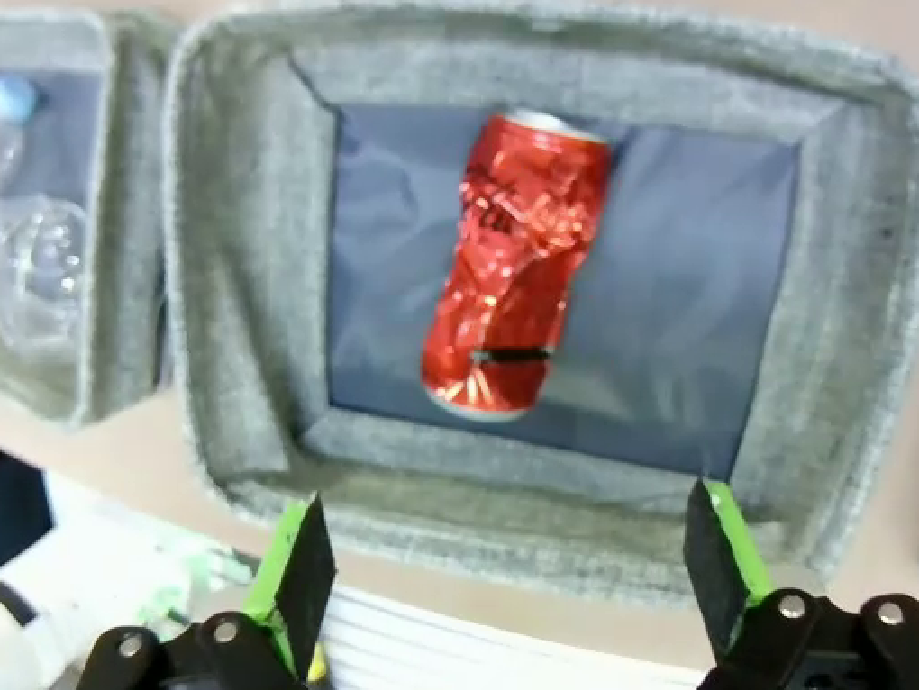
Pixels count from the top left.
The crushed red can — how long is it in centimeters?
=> 12.1 cm
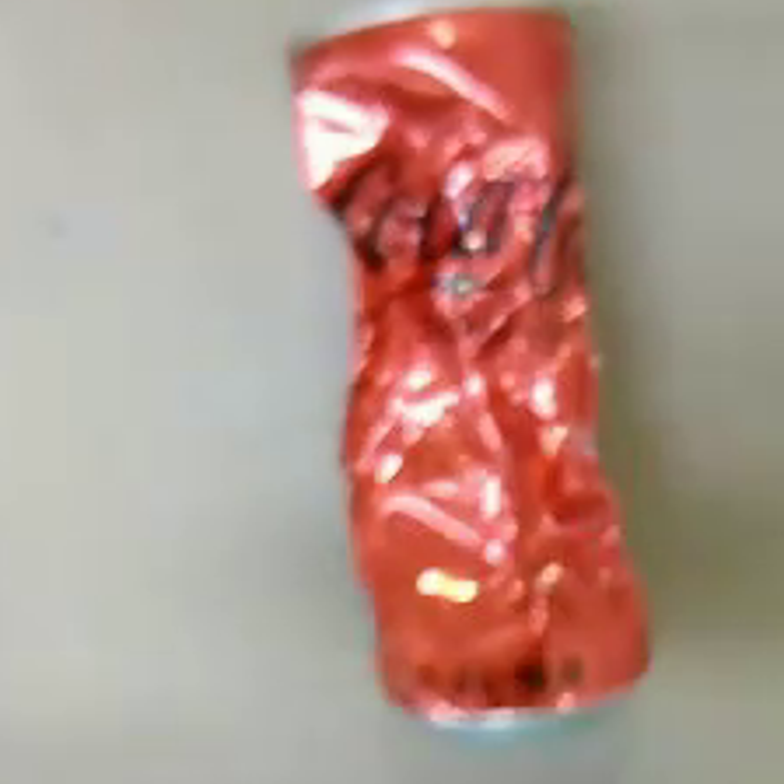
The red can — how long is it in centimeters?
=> 11.8 cm
